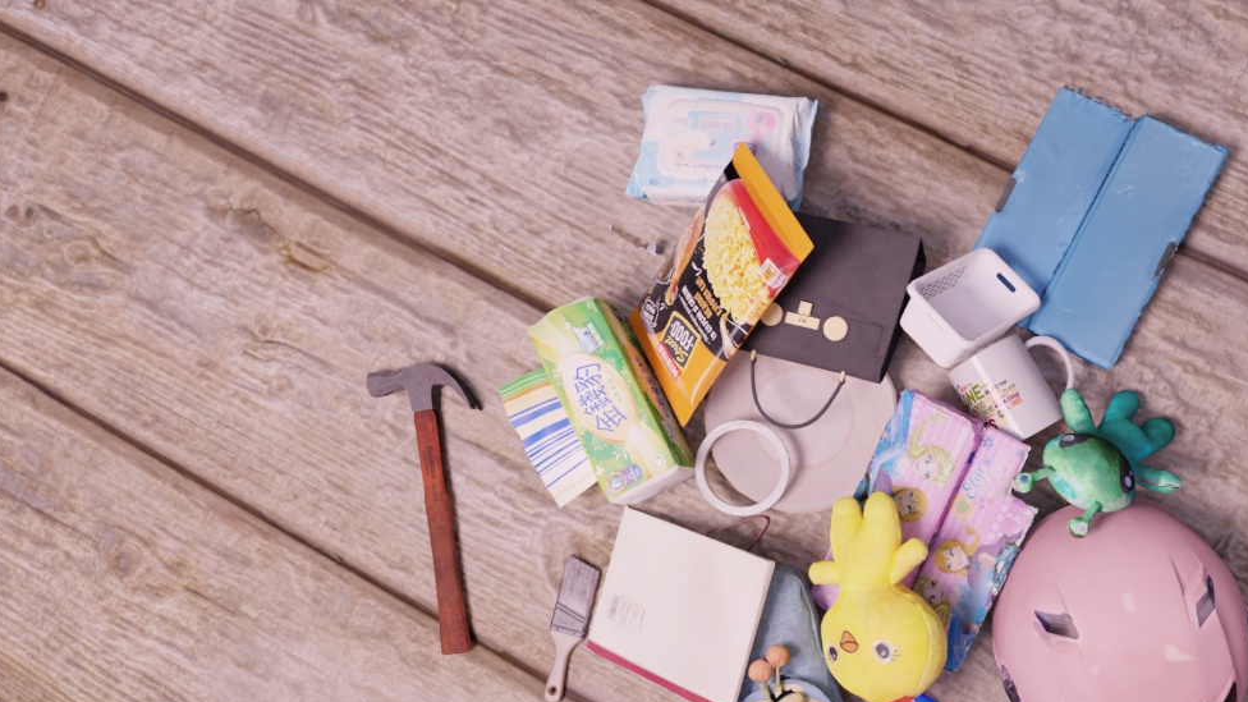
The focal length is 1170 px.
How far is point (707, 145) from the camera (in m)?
1.117
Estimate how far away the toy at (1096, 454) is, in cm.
105.3
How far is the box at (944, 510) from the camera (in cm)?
108.8
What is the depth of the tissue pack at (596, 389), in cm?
114.8
